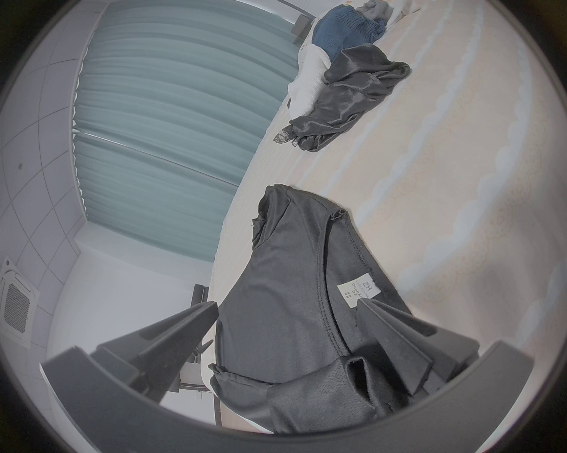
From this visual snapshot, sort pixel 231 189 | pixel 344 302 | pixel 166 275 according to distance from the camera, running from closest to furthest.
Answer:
1. pixel 344 302
2. pixel 231 189
3. pixel 166 275

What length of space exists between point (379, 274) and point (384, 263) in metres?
0.011

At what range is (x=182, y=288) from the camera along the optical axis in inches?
81.32

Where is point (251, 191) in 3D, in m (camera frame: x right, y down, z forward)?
(-0.150, -0.167, 0.713)

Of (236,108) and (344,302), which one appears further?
(236,108)

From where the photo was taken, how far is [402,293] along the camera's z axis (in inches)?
3.48

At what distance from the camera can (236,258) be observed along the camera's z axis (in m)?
0.557

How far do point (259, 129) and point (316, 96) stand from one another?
1.305 metres

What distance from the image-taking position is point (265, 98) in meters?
1.128

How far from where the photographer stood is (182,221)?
6.206ft

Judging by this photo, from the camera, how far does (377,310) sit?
0.068 metres

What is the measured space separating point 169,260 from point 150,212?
34.86 inches

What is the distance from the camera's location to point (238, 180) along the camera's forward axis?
1.641 m

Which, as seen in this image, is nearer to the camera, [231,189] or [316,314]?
[316,314]

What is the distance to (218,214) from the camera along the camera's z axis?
192.0 centimetres

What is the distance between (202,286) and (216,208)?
4.392ft

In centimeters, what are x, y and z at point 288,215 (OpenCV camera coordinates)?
(1.1, -2.0, 27.5)

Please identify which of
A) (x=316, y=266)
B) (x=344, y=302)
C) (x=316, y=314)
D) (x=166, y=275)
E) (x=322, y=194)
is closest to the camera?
(x=344, y=302)

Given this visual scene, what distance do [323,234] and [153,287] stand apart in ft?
9.094

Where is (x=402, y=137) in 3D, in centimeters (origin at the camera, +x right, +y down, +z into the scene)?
(12.2, -9.1, 11.8)

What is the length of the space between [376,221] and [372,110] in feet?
0.536

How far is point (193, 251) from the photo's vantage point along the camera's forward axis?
2334mm
